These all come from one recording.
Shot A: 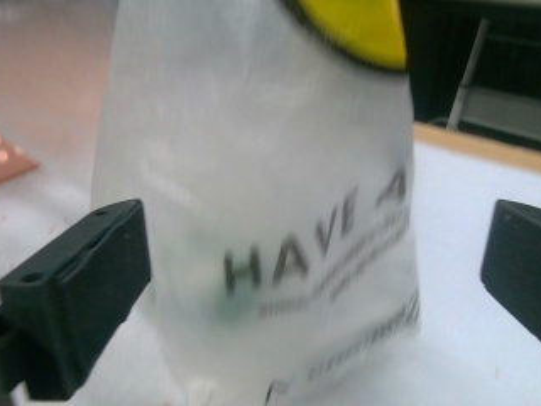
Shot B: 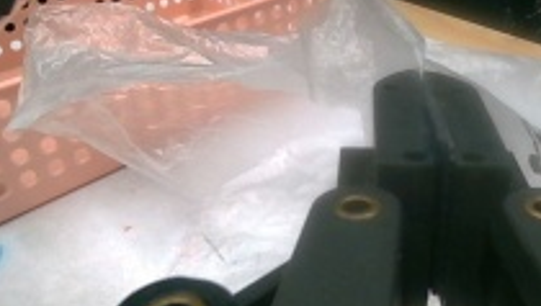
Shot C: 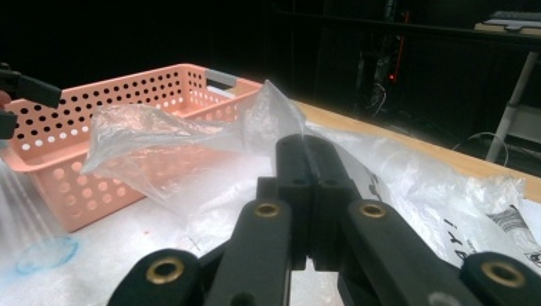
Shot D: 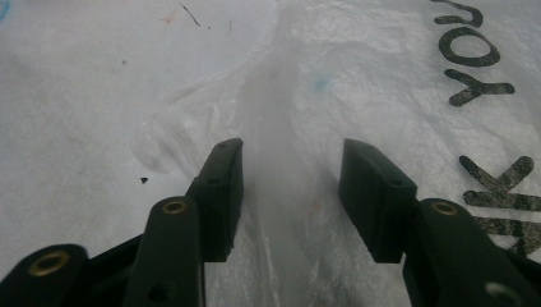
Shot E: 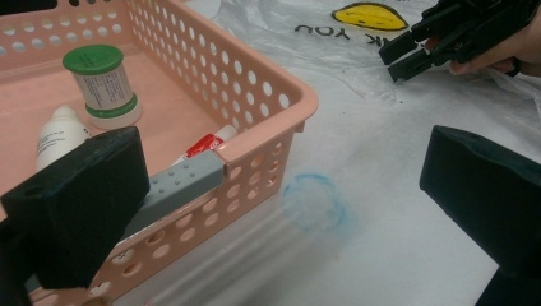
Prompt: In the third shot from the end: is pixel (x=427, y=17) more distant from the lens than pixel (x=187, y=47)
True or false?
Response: true

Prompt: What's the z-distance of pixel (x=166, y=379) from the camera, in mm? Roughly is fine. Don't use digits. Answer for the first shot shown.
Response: one hundred seventy-eight millimetres

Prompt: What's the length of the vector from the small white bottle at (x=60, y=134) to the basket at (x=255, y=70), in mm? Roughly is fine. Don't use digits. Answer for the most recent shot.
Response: one hundred thirty-two millimetres

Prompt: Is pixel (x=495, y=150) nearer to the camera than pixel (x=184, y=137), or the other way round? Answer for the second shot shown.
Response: pixel (x=495, y=150)

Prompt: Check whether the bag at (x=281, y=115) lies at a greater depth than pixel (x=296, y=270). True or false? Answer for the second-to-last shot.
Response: true

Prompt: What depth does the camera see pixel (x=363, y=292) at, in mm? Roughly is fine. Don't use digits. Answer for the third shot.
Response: seventy millimetres

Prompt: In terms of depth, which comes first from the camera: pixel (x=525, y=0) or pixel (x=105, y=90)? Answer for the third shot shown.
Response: pixel (x=105, y=90)

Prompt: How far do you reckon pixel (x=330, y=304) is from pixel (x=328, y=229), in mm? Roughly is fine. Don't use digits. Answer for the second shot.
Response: twelve millimetres

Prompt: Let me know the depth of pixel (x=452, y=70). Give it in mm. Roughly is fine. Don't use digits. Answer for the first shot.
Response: one thousand four hundred sixty-seven millimetres

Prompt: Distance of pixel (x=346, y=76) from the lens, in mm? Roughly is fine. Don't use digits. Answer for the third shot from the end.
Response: one thousand six hundred seventy-six millimetres

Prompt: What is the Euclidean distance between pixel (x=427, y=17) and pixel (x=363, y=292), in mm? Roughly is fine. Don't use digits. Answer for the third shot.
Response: two thousand forty-four millimetres

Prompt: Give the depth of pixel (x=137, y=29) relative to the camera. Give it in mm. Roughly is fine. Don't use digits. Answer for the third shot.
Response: one thousand fifty-six millimetres

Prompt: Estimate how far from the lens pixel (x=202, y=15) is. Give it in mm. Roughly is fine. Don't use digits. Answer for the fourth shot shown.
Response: one hundred fifty-eight millimetres

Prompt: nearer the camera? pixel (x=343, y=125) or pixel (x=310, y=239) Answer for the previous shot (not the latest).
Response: pixel (x=310, y=239)

